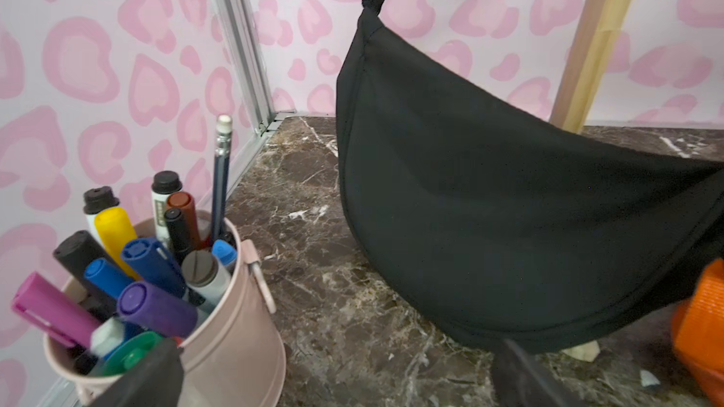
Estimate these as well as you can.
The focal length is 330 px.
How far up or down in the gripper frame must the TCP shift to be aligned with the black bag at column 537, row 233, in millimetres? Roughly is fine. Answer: down: 40
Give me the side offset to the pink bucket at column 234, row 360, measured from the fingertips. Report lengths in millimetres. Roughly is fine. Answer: left: 52
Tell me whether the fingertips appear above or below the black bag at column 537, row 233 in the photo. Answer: below
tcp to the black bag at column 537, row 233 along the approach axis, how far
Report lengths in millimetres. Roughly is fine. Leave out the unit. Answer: 108
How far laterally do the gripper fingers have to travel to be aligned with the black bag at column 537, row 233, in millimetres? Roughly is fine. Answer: right: 131
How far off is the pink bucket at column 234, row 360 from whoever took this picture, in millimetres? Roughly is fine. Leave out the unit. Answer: 167
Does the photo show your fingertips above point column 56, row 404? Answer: yes
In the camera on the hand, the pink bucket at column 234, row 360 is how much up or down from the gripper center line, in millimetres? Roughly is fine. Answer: down: 69
